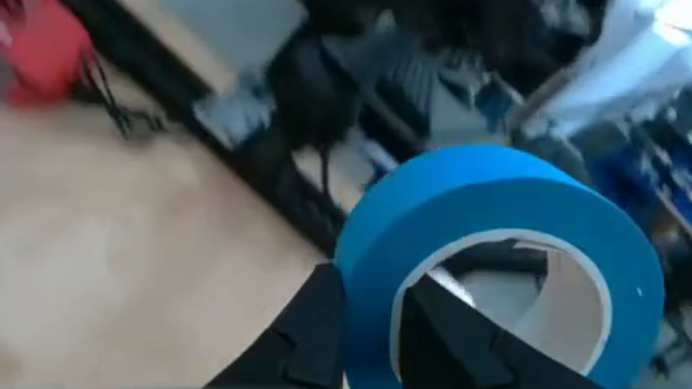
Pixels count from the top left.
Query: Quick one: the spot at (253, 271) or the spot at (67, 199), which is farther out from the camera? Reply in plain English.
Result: The spot at (253, 271) is the farther one.
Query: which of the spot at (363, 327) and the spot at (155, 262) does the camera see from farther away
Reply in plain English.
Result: The spot at (155, 262) is the farther one.
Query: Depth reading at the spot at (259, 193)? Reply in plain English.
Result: Estimated at 51.7 centimetres.
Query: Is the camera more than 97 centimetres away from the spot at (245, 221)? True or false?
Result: False
